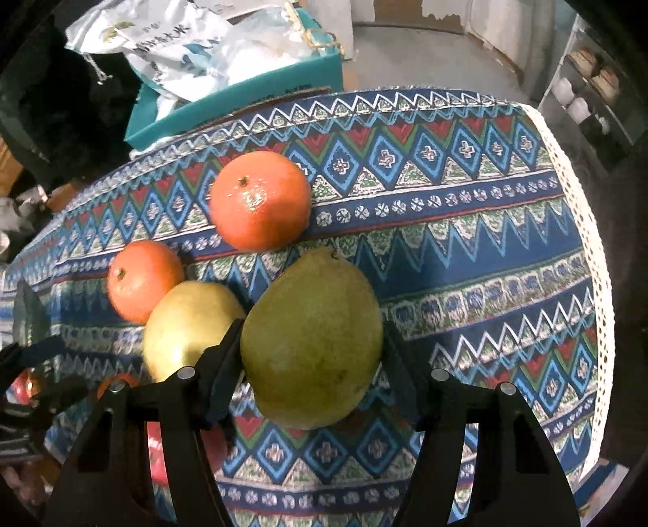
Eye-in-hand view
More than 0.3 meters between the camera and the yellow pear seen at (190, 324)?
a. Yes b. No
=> b
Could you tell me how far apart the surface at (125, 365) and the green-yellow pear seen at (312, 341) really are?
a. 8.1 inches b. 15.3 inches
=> a
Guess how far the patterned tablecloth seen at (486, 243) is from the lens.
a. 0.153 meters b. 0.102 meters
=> a
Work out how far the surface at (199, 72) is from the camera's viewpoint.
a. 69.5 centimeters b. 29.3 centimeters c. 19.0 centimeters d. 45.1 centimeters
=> b
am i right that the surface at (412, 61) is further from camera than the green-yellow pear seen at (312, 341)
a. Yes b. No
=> a
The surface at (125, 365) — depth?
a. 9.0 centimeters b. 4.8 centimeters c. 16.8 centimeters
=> c
